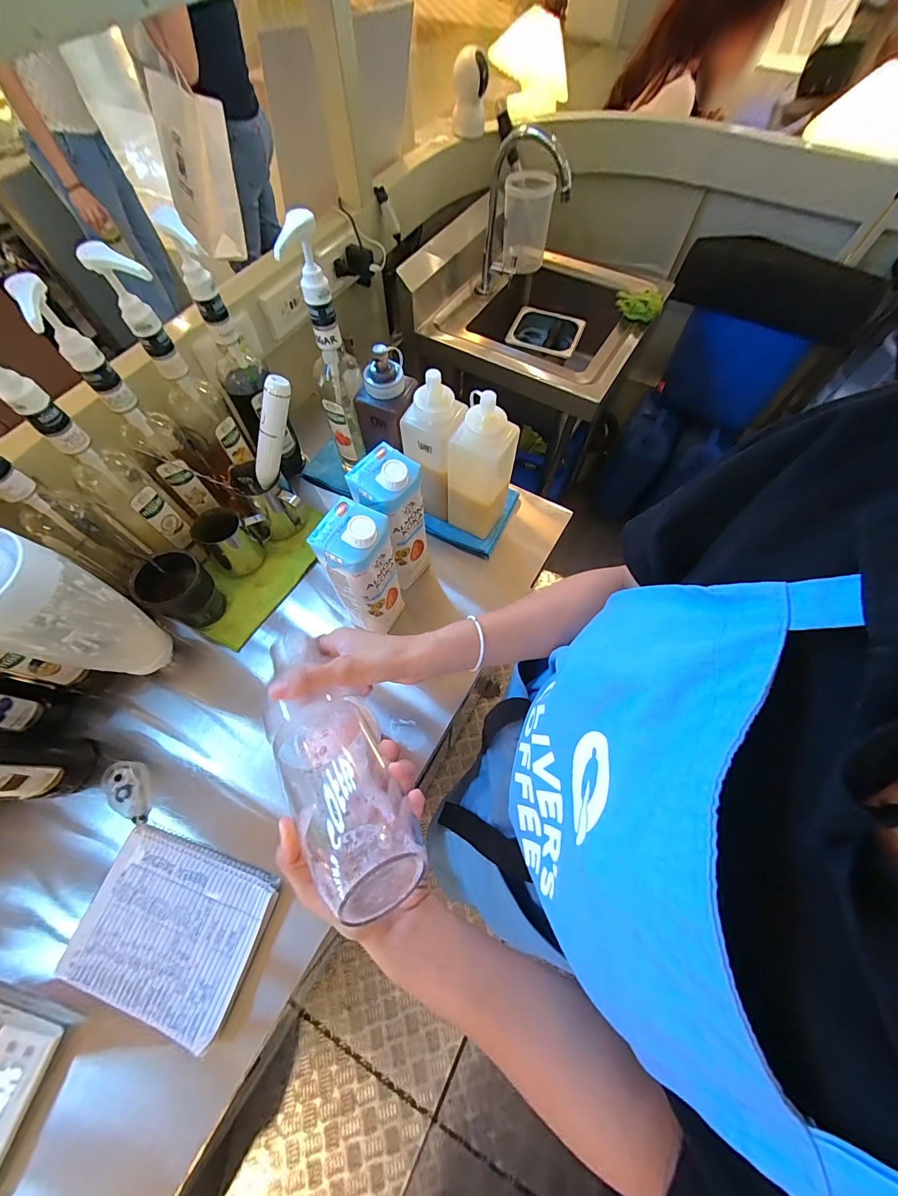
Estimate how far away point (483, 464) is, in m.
0.540
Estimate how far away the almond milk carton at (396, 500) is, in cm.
54.2
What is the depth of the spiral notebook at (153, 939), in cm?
45.6
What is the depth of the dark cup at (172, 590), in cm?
57.8
